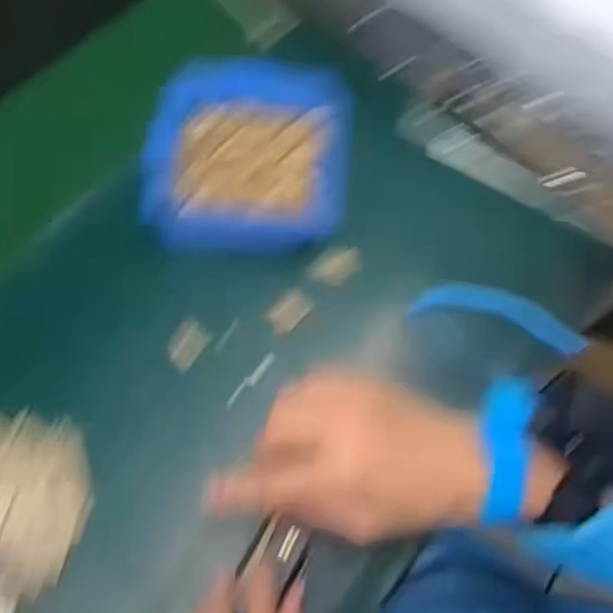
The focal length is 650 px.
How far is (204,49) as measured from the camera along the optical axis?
1.951ft

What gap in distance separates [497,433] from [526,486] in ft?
0.098

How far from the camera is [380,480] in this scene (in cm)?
36.3

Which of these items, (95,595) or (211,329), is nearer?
(95,595)

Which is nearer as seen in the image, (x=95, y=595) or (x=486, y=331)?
(x=95, y=595)

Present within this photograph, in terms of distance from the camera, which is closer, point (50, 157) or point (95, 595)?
point (95, 595)

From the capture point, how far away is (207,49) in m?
0.594

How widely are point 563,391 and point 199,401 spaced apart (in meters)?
0.243

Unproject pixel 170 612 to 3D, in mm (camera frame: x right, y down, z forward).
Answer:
(-86, 187, 433)

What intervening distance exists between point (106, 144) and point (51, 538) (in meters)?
0.314

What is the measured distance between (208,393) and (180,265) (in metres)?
0.099

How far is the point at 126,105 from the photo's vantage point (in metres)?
0.564

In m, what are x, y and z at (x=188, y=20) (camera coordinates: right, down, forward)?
(-0.114, -0.275, 0.594)

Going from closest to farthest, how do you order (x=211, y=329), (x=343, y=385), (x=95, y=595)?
(x=343, y=385)
(x=95, y=595)
(x=211, y=329)

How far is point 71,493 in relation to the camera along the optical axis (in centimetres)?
44.8

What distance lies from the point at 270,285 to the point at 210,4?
0.983ft

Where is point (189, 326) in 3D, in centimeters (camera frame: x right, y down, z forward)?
(-8.7, 1.2, 48.6)

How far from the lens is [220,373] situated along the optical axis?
482 millimetres

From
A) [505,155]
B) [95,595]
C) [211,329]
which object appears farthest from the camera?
[505,155]

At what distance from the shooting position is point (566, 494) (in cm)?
36.8

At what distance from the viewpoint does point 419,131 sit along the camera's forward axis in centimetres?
55.9

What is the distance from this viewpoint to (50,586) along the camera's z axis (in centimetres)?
43.2

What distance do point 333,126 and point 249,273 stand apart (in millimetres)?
134
